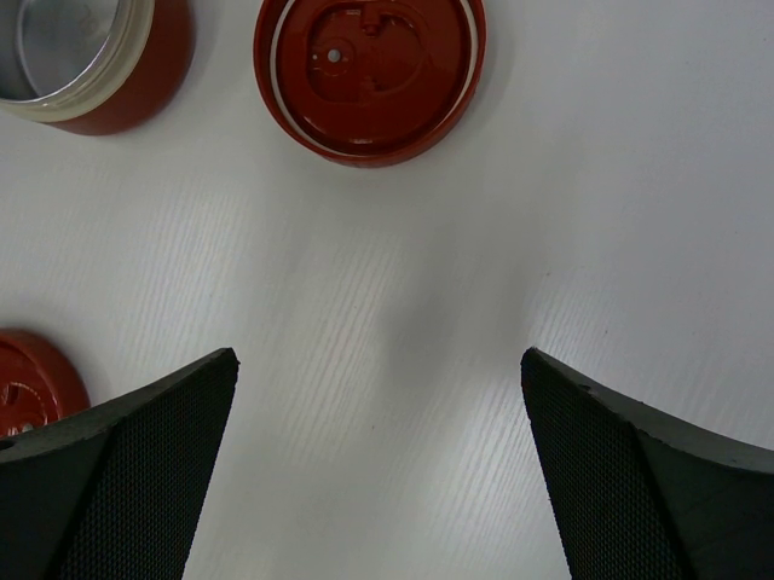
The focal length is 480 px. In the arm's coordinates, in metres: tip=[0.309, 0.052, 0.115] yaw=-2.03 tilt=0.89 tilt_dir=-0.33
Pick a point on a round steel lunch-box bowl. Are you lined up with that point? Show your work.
Round steel lunch-box bowl: pixel (90, 67)
Where the gripper would land if it went straight down: (409, 333)
Gap right in the image: about -0.145 m
Gap up in the image: about 0.126 m
Image right, in the arm's axes = (cos(yaw), sin(yaw)) = (cos(-2.03), sin(-2.03)) = (-0.443, -0.896)
Image up, in the arm's axes = (-sin(yaw), cos(yaw)) = (0.896, -0.443)
Move = gap right * image right + gap up * image up = -0.145 * (-0.443, -0.896) + 0.126 * (0.896, -0.443) = (0.177, 0.074) m
New position = tip + move = (0.309, 0.052) + (0.177, 0.074) = (0.486, 0.126) m
Distance to move = sqrt(0.177^2 + 0.074^2) = 0.192 m
Lined up (within 0.02 m)? 0.192 >= 0.02, so no
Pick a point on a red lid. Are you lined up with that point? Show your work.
Red lid: pixel (367, 81)
Where the gripper would land if it went straight down: (409, 333)
Gap right in the image: about -0.021 m
Gap up in the image: about 0.130 m
Image right, in the arm's axes = (cos(yaw), sin(yaw)) = (cos(-2.03), sin(-2.03)) = (-0.443, -0.896)
Image up, in the arm's axes = (-sin(yaw), cos(yaw)) = (0.896, -0.443)
Move = gap right * image right + gap up * image up = -0.021 * (-0.443, -0.896) + 0.130 * (0.896, -0.443) = (0.126, -0.039) m
New position = tip + move = (0.309, 0.052) + (0.126, -0.039) = (0.435, 0.013) m
Distance to move = sqrt(0.126^2 + (-0.039)^2) = 0.132 m
Lined up (within 0.02 m)? 0.132 >= 0.02, so no
